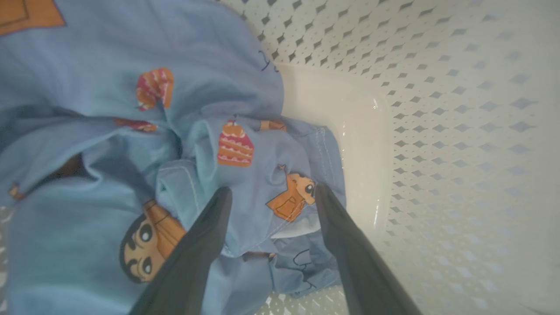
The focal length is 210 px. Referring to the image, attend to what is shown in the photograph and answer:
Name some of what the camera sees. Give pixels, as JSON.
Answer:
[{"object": "clothes", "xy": [110, 87]}]

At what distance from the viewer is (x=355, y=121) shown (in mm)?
186
